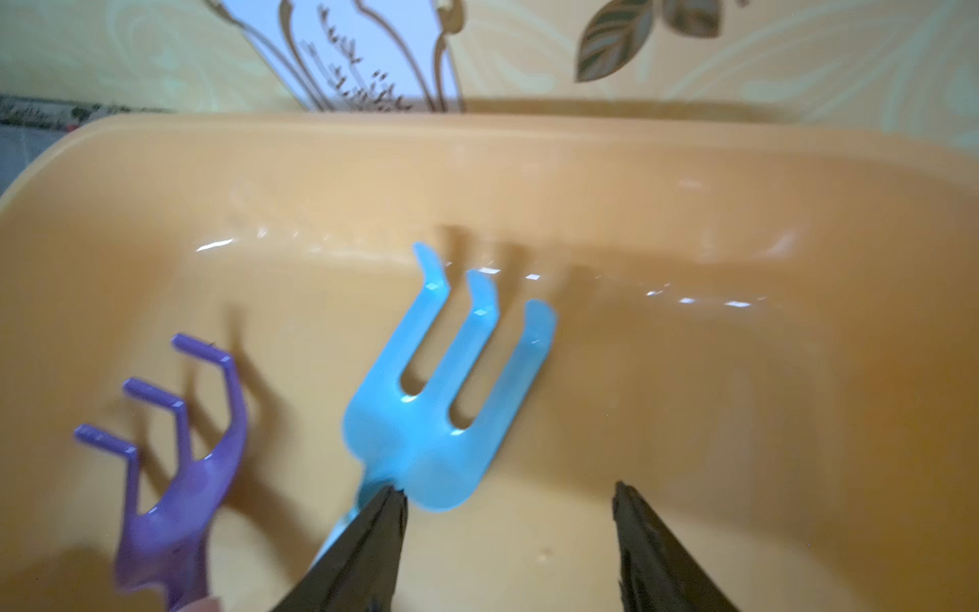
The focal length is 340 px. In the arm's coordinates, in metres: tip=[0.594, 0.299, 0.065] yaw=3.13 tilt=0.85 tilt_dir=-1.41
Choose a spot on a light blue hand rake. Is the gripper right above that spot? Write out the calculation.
Light blue hand rake: at (419, 455)
Going straight down, the gripper lands at: (518, 488)
Offset right in the picture ≈ -0.041 m
Offset up in the picture ≈ 0.011 m
Picture right, in the arm's axes = (cos(yaw), sin(yaw)) = (cos(3.13), sin(3.13)) = (-1.000, 0.012)
Picture up, in the arm's axes = (-sin(yaw), cos(yaw)) = (-0.012, -1.000)
Move = offset right * picture right + offset up * picture up = -0.041 * (-1.000, 0.012) + 0.011 * (-0.012, -1.000) = (0.041, -0.011) m
Target = tip + move = (0.594, 0.299) + (0.041, -0.011) = (0.635, 0.288) m
Distance to move = sqrt(0.041^2 + (-0.011)^2) = 0.042 m
Lined up (within 0.02 m)? 0.042 >= 0.02, so no
